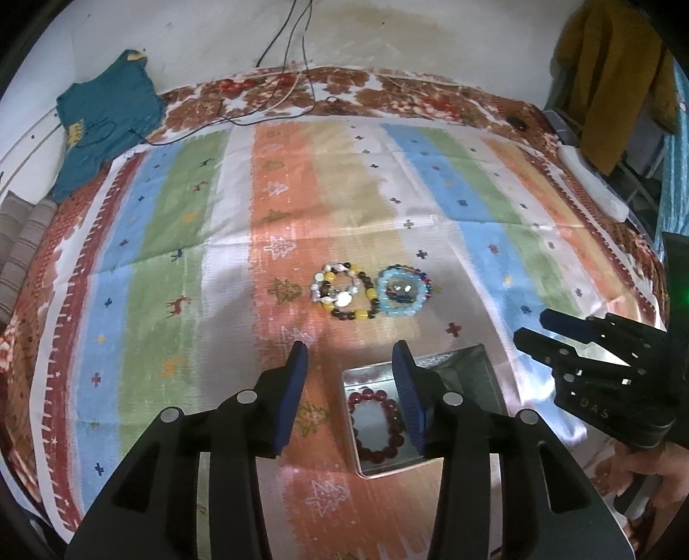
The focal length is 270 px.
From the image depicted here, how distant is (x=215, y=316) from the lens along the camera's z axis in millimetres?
274

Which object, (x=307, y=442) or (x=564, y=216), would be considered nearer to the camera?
(x=307, y=442)

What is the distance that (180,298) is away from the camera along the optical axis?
28.0cm

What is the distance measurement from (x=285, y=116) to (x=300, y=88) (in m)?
0.20

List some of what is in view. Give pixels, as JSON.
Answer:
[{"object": "red bead bracelet", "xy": [378, 424]}]

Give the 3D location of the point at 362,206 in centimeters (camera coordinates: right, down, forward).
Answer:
(2.1, -12.1, 40.4)

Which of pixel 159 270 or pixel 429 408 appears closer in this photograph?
pixel 429 408

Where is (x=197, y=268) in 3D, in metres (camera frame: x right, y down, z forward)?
(-0.197, -0.020, 0.304)

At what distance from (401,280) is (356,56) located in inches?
35.18

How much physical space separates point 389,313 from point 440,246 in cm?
14.3

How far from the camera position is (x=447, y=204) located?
1.437 feet

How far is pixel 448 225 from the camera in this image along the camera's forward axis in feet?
1.31

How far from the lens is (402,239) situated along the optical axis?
1.232 ft

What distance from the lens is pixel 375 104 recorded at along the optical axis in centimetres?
66.9

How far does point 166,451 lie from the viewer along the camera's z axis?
4.7 cm

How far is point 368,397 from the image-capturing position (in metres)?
0.25

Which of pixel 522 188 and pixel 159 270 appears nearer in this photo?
pixel 159 270

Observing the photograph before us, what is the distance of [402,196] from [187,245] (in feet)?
1.15
